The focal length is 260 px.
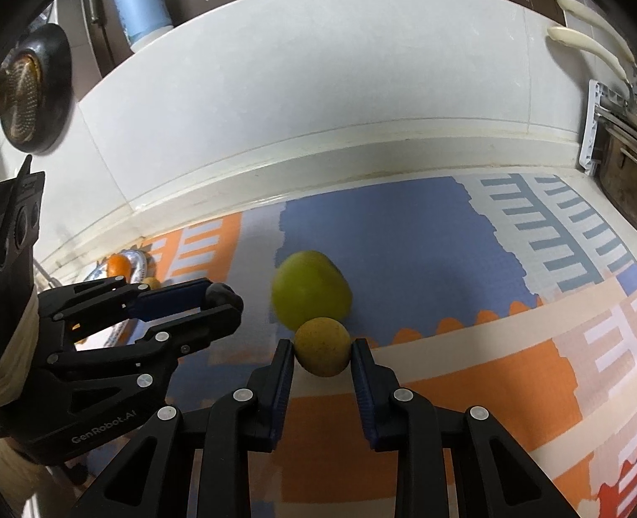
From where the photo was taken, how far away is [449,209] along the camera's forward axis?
219mm

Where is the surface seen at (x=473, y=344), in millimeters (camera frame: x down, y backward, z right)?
(49, -127, 92)

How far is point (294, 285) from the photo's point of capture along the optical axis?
13.7 centimetres

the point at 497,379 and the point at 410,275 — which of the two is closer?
the point at 497,379

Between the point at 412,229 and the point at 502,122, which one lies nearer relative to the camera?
the point at 412,229

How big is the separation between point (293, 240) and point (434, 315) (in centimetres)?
13.7

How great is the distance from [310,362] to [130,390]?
0.077m

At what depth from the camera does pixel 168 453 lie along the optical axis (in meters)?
0.044

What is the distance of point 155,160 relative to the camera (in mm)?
269

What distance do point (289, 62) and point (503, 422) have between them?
33.8 centimetres

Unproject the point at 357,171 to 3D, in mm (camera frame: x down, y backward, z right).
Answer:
(-102, -285, 44)

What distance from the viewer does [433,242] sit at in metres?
0.194

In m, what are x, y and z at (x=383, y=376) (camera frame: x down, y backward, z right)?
(0.044, -0.088, 0.025)

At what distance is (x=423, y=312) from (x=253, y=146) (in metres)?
0.251

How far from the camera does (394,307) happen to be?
16.0 cm

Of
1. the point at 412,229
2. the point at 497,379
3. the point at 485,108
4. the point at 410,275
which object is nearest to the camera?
the point at 497,379

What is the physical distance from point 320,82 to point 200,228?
21.4 centimetres

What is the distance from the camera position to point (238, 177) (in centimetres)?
28.6

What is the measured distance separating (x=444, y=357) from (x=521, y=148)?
0.314 m

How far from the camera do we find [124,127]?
0.228 meters

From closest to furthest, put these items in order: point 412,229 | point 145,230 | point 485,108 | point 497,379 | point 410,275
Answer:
point 497,379
point 410,275
point 412,229
point 485,108
point 145,230

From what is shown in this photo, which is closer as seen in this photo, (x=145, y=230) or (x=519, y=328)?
(x=519, y=328)

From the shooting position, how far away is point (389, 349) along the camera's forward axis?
140mm
